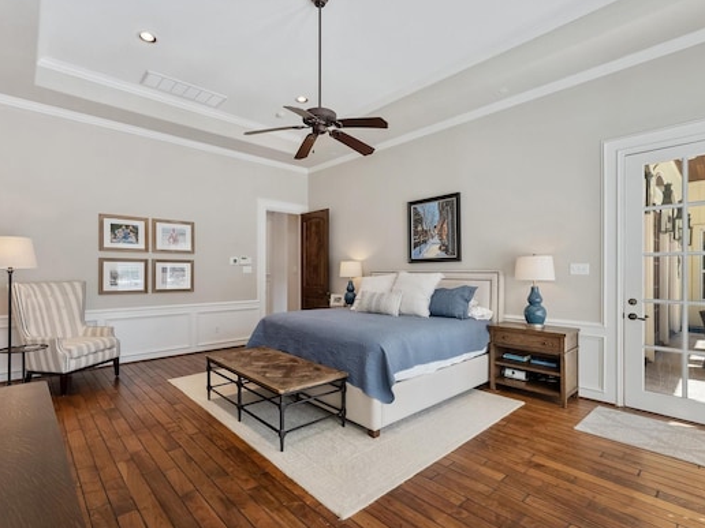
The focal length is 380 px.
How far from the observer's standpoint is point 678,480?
2330 mm

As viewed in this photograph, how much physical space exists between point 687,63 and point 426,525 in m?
3.90

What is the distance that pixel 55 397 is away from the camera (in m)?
3.47

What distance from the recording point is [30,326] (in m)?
3.79

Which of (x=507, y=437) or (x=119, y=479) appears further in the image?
(x=507, y=437)

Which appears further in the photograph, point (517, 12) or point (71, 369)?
point (71, 369)

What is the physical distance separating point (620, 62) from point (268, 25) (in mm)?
3052

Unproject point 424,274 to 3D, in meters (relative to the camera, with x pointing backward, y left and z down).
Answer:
(-4.44, -0.82, 0.12)

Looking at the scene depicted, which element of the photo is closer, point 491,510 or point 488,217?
point 491,510

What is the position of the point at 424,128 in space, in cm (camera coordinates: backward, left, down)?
(-495, -91, -174)

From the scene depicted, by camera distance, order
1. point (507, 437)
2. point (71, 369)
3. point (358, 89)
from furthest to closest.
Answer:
point (358, 89) → point (71, 369) → point (507, 437)

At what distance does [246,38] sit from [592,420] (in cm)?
429

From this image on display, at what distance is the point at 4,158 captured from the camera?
3.92 metres

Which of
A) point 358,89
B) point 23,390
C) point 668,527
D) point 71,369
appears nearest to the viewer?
point 23,390

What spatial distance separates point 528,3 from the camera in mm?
2885

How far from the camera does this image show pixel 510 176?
4.20 metres

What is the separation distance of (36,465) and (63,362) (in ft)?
10.7

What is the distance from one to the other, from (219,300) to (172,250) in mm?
1005

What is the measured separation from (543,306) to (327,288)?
10.9 ft

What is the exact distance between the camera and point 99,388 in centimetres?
378

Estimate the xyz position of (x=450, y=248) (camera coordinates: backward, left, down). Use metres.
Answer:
(-4.72, -1.19, -0.18)

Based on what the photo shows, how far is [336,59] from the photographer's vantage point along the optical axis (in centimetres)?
359

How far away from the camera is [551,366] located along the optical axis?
3620mm
